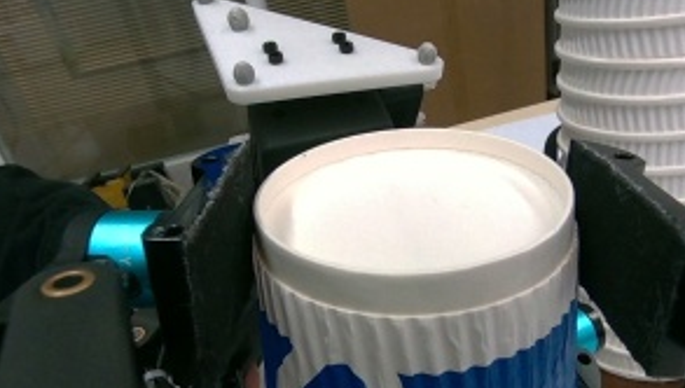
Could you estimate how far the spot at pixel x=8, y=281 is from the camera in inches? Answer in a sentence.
Along the camera's viewing axis, the spot at pixel x=8, y=281 is 12.5in out.
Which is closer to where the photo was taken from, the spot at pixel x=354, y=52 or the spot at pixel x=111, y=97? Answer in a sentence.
Between the spot at pixel x=111, y=97 and the spot at pixel x=354, y=52, the nearer to the camera turns out to be the spot at pixel x=354, y=52.
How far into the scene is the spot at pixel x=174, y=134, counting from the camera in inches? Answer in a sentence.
The spot at pixel x=174, y=134 lies at roughly 96.9in from the camera.
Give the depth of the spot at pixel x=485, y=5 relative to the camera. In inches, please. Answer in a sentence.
The spot at pixel x=485, y=5 sits 71.9in from the camera.
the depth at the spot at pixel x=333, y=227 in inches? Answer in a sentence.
Measured from the camera, the spot at pixel x=333, y=227 is 3.5in away.
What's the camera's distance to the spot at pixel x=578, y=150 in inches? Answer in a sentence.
In camera coordinates, the spot at pixel x=578, y=150 has a depth of 4.0in.
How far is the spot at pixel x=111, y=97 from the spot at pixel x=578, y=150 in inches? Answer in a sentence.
The spot at pixel x=111, y=97 and the spot at pixel x=578, y=150 sit about 96.8in from each other.
